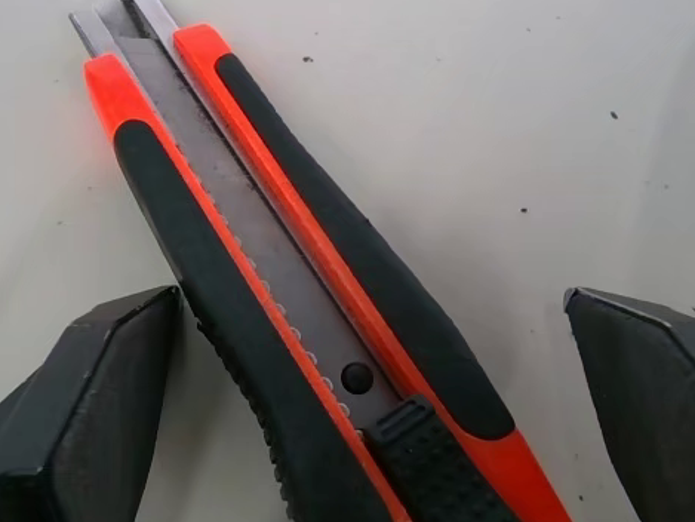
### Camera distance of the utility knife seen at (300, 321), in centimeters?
Maybe 9.1 centimeters.

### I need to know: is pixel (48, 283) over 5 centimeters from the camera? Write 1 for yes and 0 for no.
1

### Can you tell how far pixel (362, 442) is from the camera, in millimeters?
About 77 millimeters from the camera.

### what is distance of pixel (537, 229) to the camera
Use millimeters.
Roughly 118 millimeters.

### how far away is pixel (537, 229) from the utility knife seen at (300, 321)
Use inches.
That's roughly 2.2 inches.

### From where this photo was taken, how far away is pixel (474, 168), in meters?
Around 0.122 meters.

